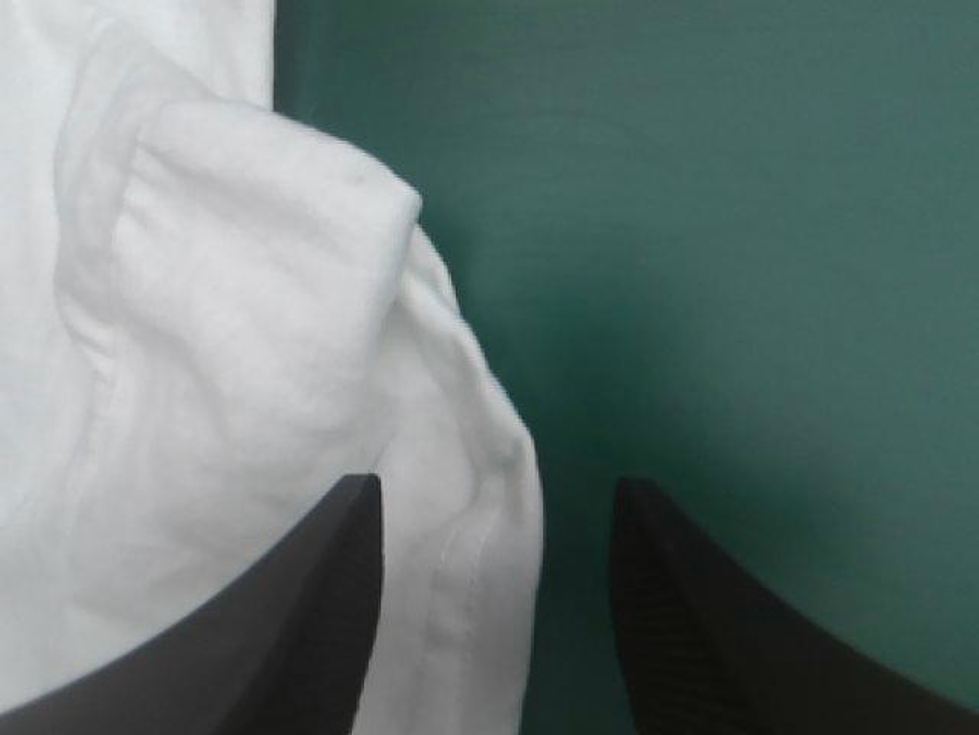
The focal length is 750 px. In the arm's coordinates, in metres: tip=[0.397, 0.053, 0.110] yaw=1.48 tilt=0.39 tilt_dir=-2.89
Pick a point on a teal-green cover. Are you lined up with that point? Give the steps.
Teal-green cover: at (735, 231)
Where the gripper would land: (510, 500)
Gap right in the picture ~ 0.041 m
Gap up in the picture ~ 0.053 m
Picture right, in the arm's axes = (cos(yaw), sin(yaw)) = (cos(1.48), sin(1.48)) = (0.091, 0.996)
Picture up, in the arm's axes = (-sin(yaw), cos(yaw)) = (-0.996, 0.091)
Move = gap right * picture right + gap up * picture up = 0.041 * (0.091, 0.996) + 0.053 * (-0.996, 0.091) = (-0.049, 0.046) m
Target = tip + move = (0.397, 0.053) + (-0.049, 0.046) = (0.348, 0.099) m
Length of the move = sqrt((-0.049)**2 + 0.046**2) = 0.067 m
Lined up (within 0.02 m)? 0.067 >= 0.02, so no
